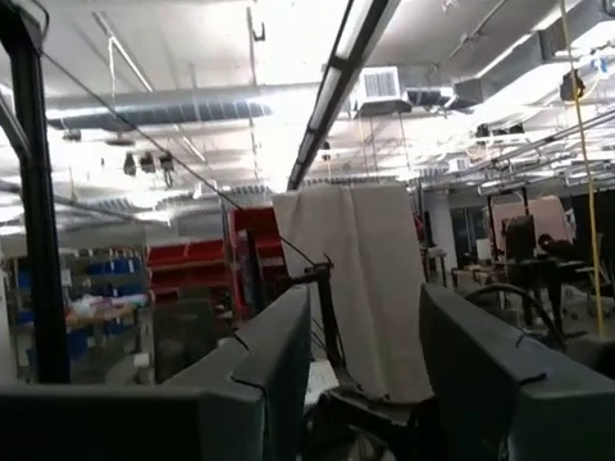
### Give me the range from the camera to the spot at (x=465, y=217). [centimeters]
Roughly 584.5 centimeters

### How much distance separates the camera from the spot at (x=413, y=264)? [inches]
Roughly 103.8 inches

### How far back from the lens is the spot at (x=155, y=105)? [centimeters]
Roughly 371.3 centimeters

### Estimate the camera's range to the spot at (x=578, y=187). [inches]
Roughly 223.8 inches

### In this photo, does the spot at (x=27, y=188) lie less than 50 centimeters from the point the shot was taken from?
No

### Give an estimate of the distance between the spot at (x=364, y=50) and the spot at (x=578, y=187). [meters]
Roughly 5.058 meters

